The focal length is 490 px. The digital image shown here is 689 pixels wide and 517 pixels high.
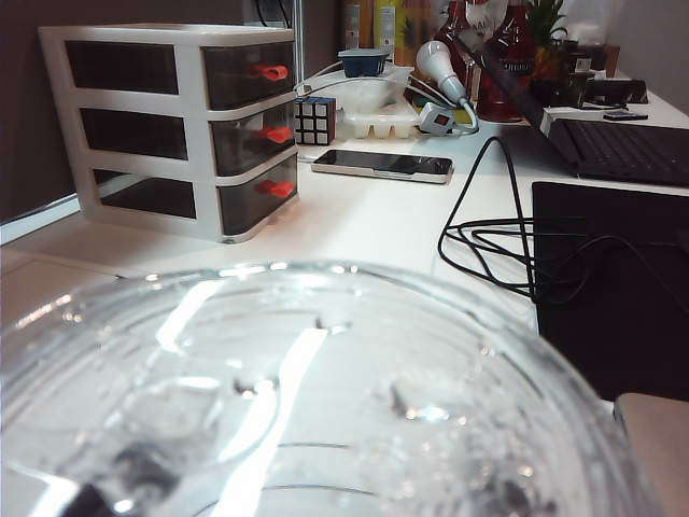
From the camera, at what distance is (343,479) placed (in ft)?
0.66

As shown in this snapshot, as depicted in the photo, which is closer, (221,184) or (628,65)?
(221,184)

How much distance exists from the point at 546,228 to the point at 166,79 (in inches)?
13.10

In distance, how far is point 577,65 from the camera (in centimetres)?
92.7

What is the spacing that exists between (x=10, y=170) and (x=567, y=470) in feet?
1.37

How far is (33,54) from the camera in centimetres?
37.0

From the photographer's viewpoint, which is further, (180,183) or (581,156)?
(581,156)

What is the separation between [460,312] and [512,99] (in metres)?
0.34

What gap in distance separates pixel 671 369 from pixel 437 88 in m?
0.73

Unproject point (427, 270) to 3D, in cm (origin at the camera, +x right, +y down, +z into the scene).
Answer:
(5.6, 0.8, 36.7)

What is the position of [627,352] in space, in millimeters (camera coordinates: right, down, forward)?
(151, 51, 272)

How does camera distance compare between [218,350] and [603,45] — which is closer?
[218,350]

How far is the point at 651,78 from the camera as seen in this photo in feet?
5.79

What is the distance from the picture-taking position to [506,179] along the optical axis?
57.0cm

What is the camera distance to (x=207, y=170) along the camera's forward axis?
37.6 cm

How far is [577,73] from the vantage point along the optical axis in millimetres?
924

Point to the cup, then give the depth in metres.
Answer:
[301,399], 0.242 metres

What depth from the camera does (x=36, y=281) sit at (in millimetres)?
339
